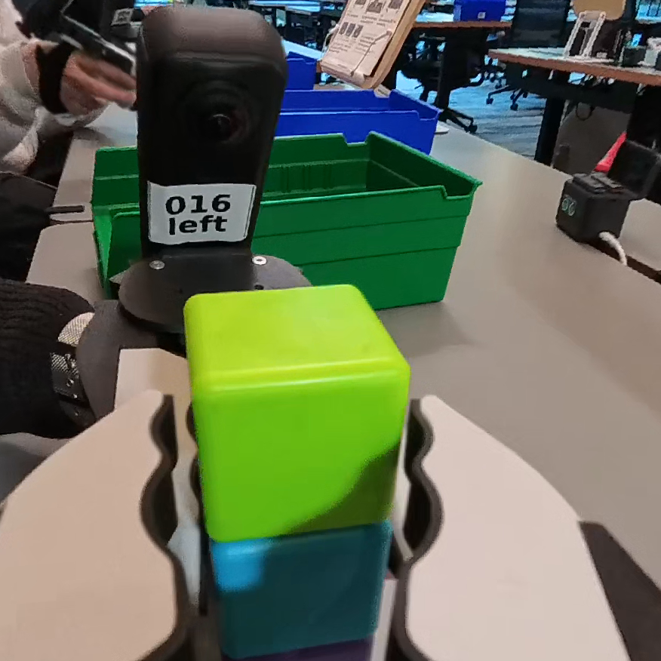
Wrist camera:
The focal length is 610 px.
**Question:** distance from camera to the point at (47, 163)?
**Answer:** ~112.9 cm

**Question:** How much distance separates the camera from the point at (466, 633)?
**Answer:** ~7.0 cm

**Question:** At what distance from the camera does the point at (594, 93) appear?
**Answer:** ~267.6 cm

**Question:** I want to know how far the point at (519, 167) is from the camera.
**Answer:** ~102.8 cm

**Question:** What distance separates the point at (235, 526) from the camera?
**Answer:** ~12.3 cm

**Question:** What is the depth value of the point at (602, 219)?
**Answer:** ~69.4 cm

**Question:** Now find how far the point at (466, 633) is from the point at (519, 167).
**Answer:** ~103.3 cm

**Question:** How far does the point at (90, 265) lie from the point of view of this shot?
**Answer:** ~60.8 cm

